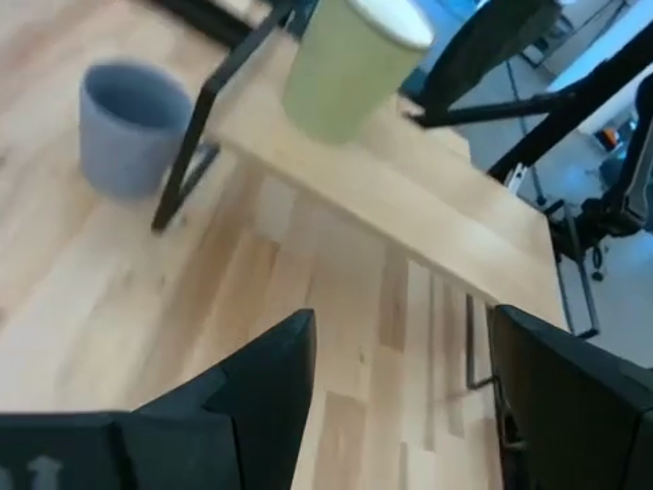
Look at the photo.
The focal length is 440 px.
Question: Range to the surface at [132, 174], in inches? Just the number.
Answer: 16.3

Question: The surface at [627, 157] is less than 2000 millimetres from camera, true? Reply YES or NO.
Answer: YES

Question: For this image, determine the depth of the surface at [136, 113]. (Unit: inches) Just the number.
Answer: 17.2

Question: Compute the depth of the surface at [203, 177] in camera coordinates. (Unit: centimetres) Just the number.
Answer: 50.8

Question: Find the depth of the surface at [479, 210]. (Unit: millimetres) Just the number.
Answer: 479

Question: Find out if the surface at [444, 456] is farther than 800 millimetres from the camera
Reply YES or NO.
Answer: NO

